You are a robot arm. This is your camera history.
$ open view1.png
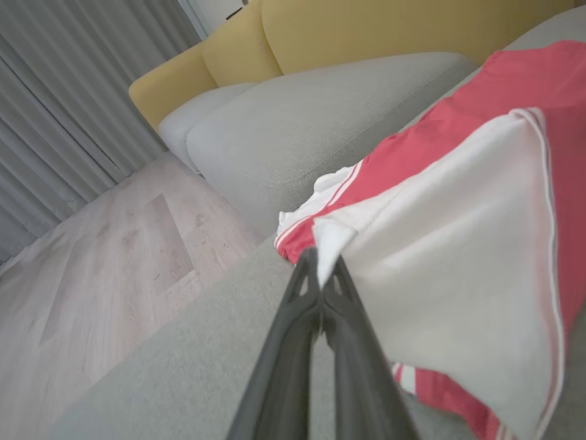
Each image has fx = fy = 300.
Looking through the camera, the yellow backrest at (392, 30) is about 0.81 m away.
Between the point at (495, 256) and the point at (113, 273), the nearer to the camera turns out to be the point at (495, 256).
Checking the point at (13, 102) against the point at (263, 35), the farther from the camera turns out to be the point at (13, 102).
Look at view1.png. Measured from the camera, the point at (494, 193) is 0.13 m away.
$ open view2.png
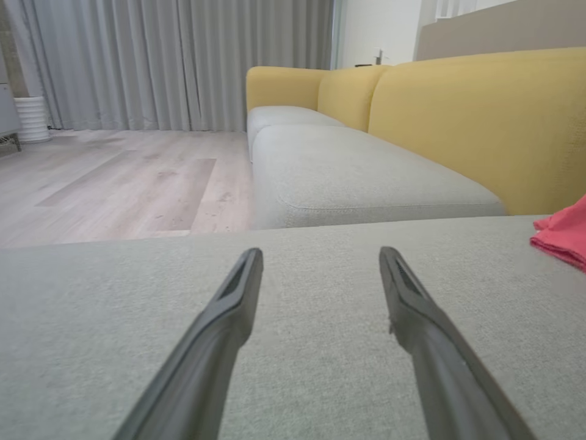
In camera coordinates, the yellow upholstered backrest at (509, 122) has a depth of 0.69 m.
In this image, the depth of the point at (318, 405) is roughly 0.16 m.
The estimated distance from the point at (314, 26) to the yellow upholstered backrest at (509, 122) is 3.06 m.
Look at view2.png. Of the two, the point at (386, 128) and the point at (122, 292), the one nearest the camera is the point at (122, 292).
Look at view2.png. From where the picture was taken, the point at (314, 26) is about 3.16 m away.
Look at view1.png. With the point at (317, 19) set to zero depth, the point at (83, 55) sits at 1.72 m.
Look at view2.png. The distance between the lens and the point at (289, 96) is 2.60 m.
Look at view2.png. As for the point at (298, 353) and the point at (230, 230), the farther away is the point at (230, 230).
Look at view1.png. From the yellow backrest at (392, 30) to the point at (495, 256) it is 0.89 m.
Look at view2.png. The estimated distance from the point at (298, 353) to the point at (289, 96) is 2.66 m.
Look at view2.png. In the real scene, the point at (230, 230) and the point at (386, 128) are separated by 0.84 m, point to point.
